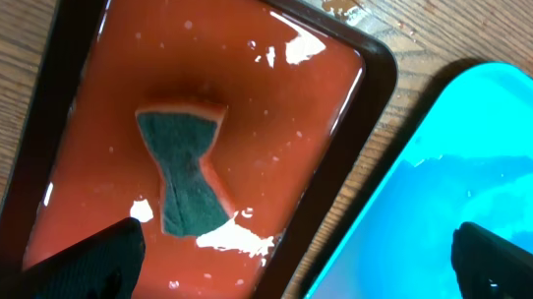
Query: After going 7 cm forward, am I still short of the sponge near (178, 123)? True or false?
Result: true
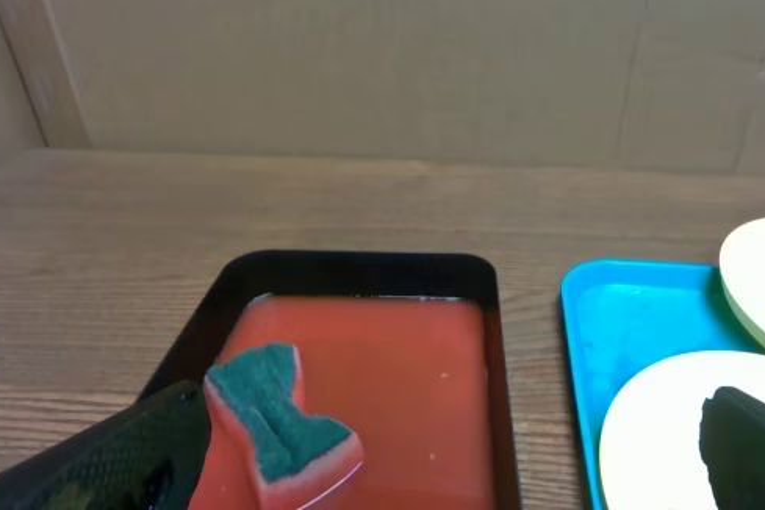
Query: After going 19 cm forward, am I still short of the sponge? True or false?
Result: false
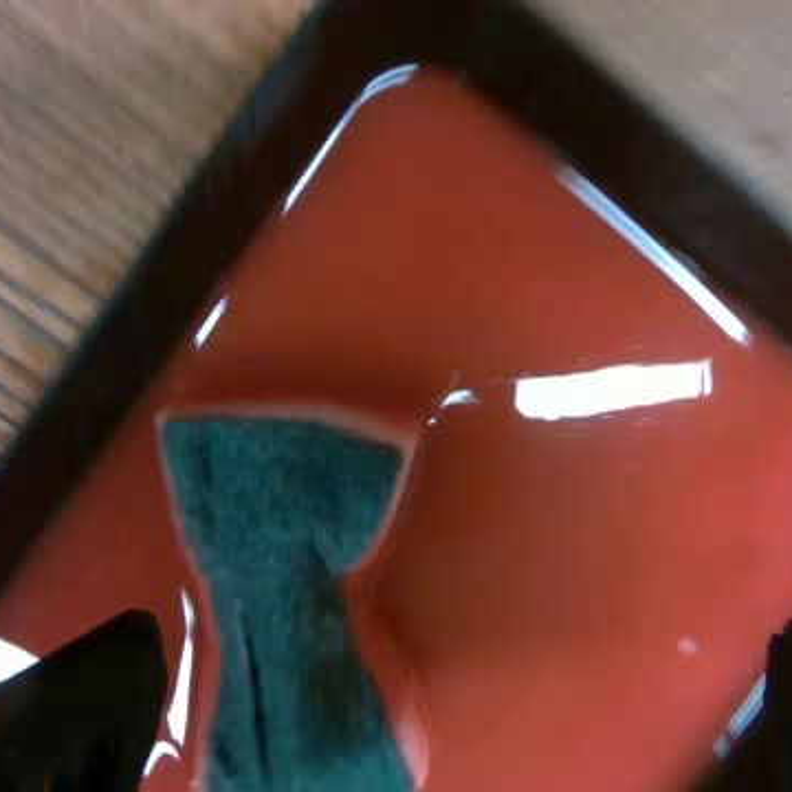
Query: After going 11 cm forward, am I still short of the sponge? True or false?
Result: false
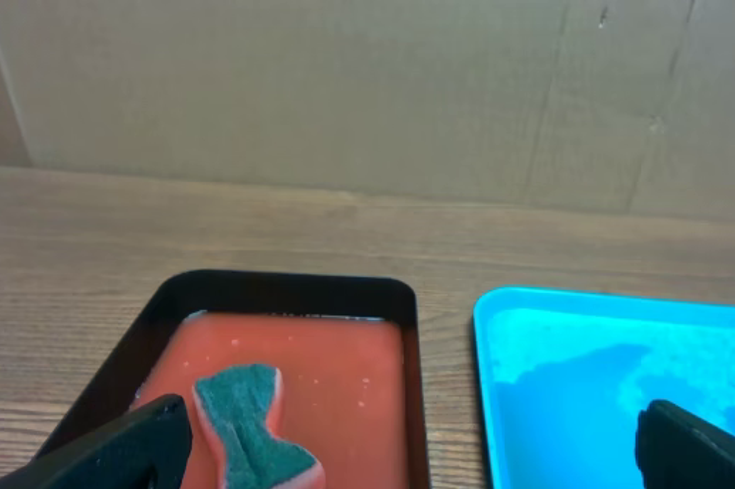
Query: After going 10 cm forward, am I still short of the sponge? True or false?
Result: false
